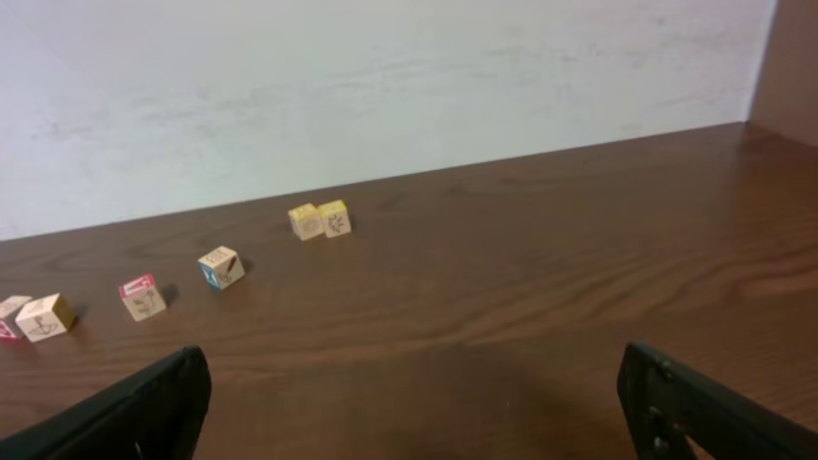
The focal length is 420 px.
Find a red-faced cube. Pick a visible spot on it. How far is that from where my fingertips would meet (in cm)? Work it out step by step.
Where the fingertips would meet: at (404, 380), depth ≈ 9.5 cm
Red-faced cube: at (142, 297), depth ≈ 39.4 cm
Forward = object depth - fingertip depth = 39.4 - 9.5 = 29.9 cm
Right of the fingertips ≈ -25.2 cm
Down from the fingertips ≈ 3.1 cm
Straight-line distance = √(forward² + right² + down²) = √(29.9² + (-25.2)² + 3.1²) = 39.2 cm
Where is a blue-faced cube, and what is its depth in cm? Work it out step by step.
Location: (220, 267)
Opposite edges: (204, 278), (238, 257)
Size in pixels = √((238 - 204)² + (278 - 257)²) = 40 px
Physical size ≈ 3.9 cm
Depth = focal length × physical size / size in pixels = 420 × 3.9 / 40 = 41.0 cm
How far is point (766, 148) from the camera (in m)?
0.525
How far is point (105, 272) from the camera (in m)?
0.489
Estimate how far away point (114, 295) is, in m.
0.446
